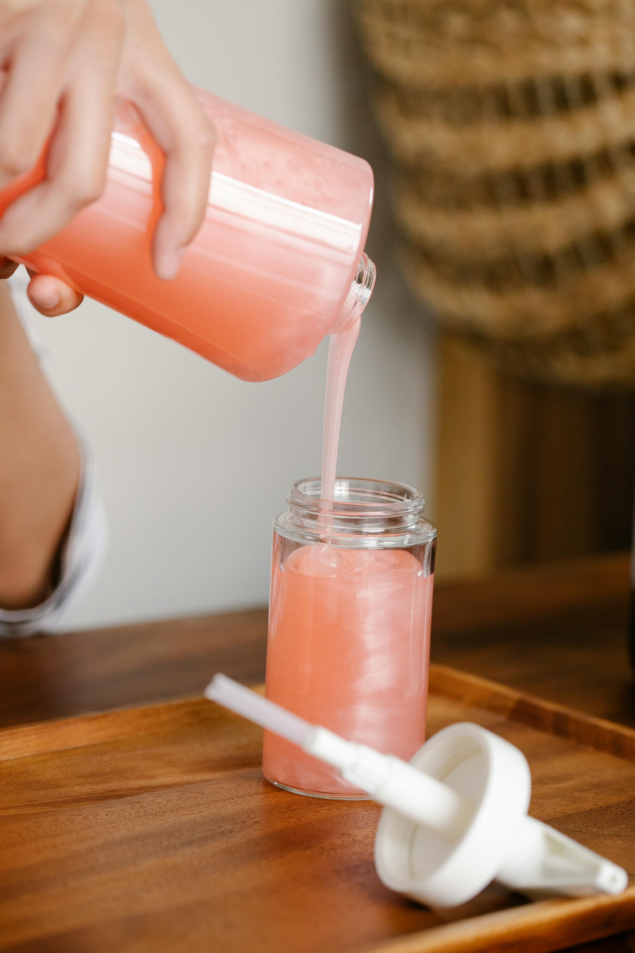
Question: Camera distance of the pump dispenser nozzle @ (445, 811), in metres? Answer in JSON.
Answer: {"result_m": 0.499}

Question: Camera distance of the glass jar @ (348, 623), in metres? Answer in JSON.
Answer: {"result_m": 0.585}

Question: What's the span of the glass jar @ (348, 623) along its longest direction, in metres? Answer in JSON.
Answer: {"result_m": 0.125}

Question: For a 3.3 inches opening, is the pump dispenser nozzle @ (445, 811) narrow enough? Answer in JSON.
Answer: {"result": true}

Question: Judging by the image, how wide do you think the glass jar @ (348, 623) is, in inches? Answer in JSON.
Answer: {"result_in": 2.5}

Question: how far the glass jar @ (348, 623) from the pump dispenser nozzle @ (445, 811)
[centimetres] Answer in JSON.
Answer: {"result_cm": 10.5}

